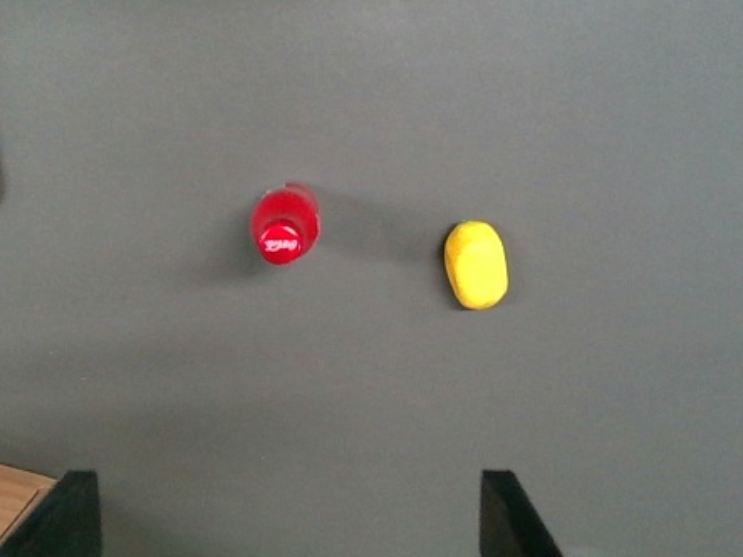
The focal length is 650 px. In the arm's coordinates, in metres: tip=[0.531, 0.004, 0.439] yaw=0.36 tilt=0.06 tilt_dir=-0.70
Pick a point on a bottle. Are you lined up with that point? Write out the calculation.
Bottle: at (284, 225)
Spot straight below the gripper: (300, 231)
Gap right in the image: about -0.008 m
Gap up in the image: about 0.028 m
Image right, in the arm's axes = (cos(yaw), sin(yaw)) = (cos(0.36), sin(0.36)) = (0.936, 0.352)
Image up, in the arm's axes = (-sin(yaw), cos(yaw)) = (-0.352, 0.936)
Move = gap right * image right + gap up * image up = -0.008 * (0.936, 0.352) + 0.028 * (-0.352, 0.936) = (-0.017, 0.023) m
Target = tip + move = (0.531, 0.004) + (-0.017, 0.023) = (0.514, 0.027) m
Length of the move = sqrt((-0.017)^2 + 0.023^2) = 0.029 m
Lined up (within 0.02 m)? 0.029 >= 0.02, so no
